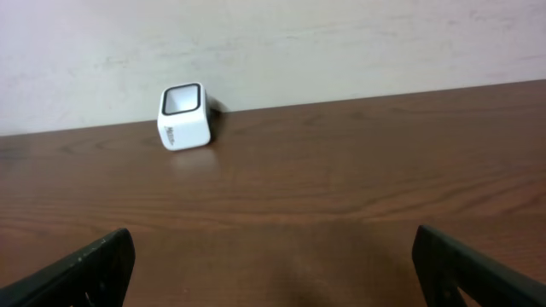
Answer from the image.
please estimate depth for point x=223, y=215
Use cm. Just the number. 34.4
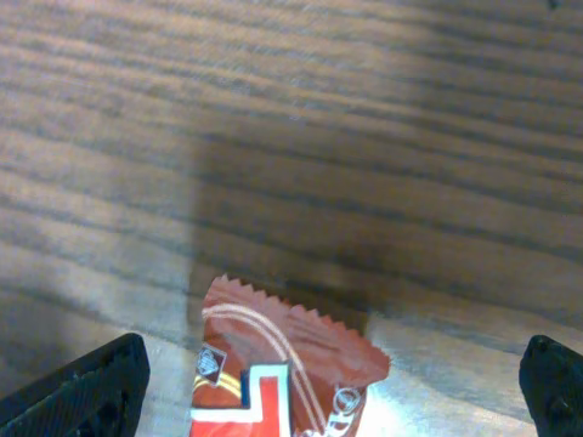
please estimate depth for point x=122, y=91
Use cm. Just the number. 11.3
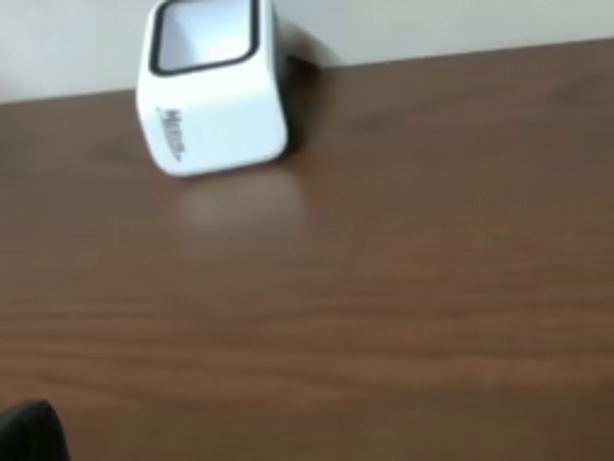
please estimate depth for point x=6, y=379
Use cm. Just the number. 40.4
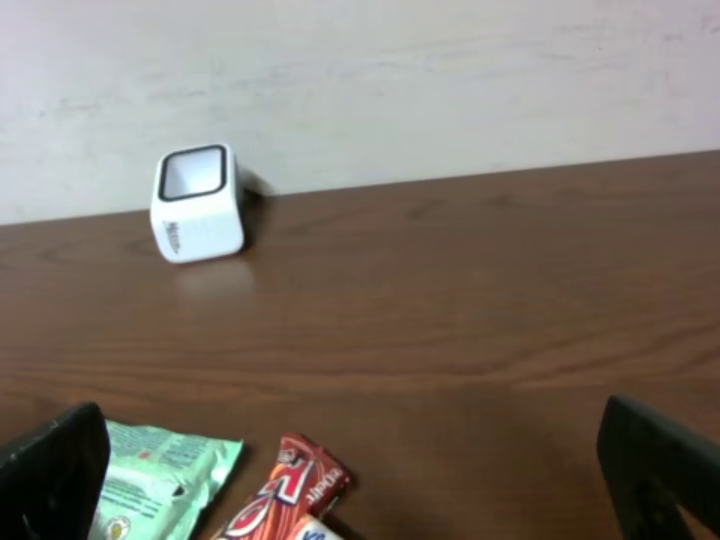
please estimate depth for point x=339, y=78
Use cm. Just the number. 53.9
